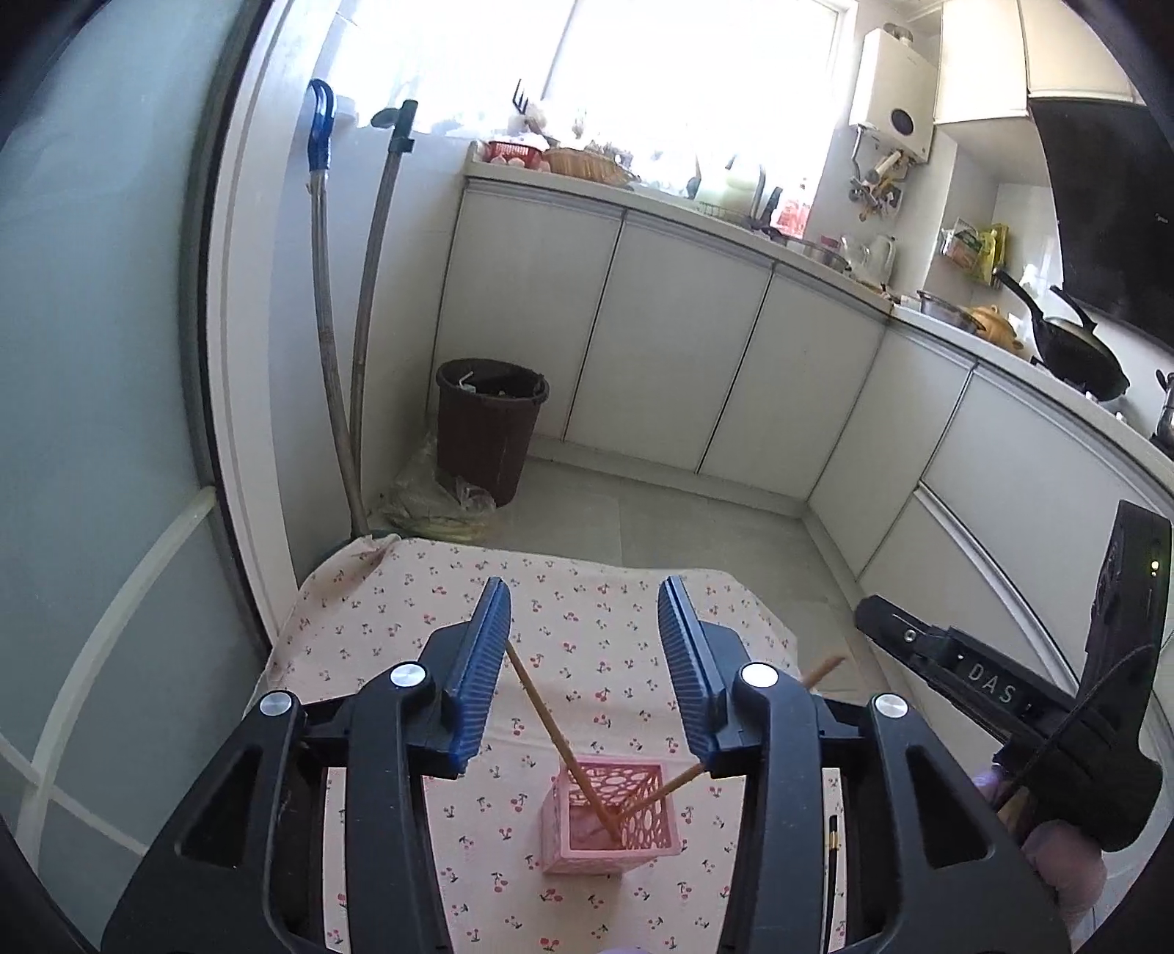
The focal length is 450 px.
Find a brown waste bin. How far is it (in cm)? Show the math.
Location: (483, 425)
Endpoints: (438, 412), (528, 442)
Size in pixels = √((528 − 438)² + (442 − 412)²) = 95 px
Actual size ≈ 21.3 cm
Depth = focal length × actual size / size in pixels = 450 × 21.3 / 95 = 100.9 cm
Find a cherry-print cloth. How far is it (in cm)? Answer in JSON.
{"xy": [368, 607], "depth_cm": 43.3}
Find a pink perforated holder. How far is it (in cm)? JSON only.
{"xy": [658, 836], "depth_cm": 23.2}
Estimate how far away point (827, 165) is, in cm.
123.5
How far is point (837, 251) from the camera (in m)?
1.278
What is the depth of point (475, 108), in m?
0.755
